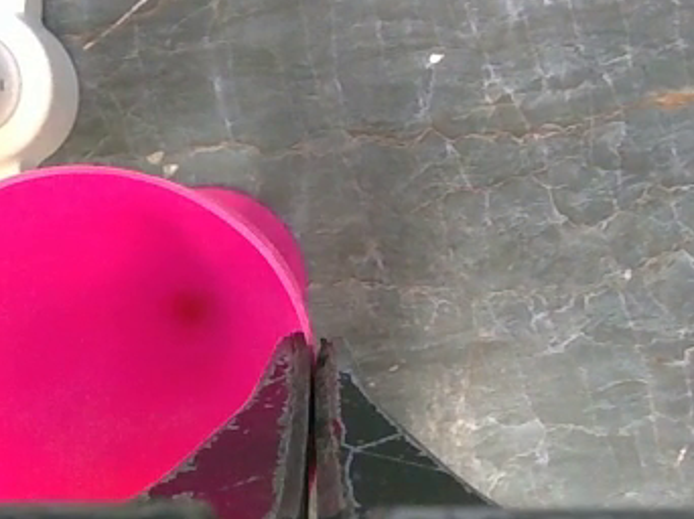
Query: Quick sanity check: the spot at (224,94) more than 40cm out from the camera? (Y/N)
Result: N.
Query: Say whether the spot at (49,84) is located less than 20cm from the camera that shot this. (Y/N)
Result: N.
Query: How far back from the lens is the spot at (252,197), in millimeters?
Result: Its depth is about 299mm.
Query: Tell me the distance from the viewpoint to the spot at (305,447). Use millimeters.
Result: It's roughly 98mm from the lens.
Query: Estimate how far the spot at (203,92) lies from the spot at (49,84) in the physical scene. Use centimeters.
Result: Roughly 5.5cm.
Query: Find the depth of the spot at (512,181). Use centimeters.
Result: Maybe 29.6cm.
